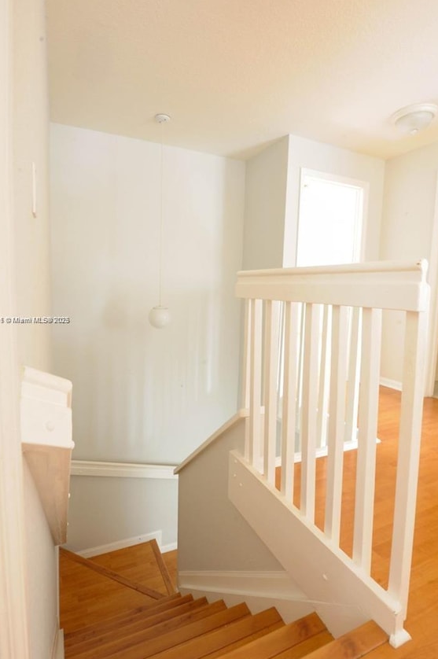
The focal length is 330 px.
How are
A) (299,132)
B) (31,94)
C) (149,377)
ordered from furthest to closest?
(149,377) > (299,132) > (31,94)

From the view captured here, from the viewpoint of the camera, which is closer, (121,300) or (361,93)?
(361,93)

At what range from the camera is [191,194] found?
10.1ft

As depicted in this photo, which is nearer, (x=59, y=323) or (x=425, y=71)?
(x=425, y=71)

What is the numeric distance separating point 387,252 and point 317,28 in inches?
85.7

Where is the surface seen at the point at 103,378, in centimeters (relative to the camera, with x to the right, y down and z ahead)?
(-104, 44, 296)

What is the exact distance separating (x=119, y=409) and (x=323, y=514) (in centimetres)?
206

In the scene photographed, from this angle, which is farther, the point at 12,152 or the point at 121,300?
the point at 121,300

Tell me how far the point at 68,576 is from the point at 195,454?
164cm

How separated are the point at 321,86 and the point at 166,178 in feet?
4.91

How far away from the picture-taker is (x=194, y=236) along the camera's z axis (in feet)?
10.3

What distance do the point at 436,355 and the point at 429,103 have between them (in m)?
2.12

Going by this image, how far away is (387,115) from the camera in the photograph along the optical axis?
228 centimetres

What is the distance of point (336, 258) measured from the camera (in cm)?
297

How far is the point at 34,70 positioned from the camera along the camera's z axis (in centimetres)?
99

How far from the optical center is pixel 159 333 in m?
3.15

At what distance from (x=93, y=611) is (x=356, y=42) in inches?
151

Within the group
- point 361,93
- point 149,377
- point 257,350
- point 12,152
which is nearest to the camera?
point 12,152

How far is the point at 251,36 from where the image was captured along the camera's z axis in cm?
159

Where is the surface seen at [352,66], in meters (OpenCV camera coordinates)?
(0.75, -1.47, 1.79)

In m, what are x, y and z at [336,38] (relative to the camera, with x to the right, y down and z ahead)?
(0.59, -1.45, 1.59)

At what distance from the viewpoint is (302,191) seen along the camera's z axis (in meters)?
2.66

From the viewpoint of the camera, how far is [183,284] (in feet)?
10.4
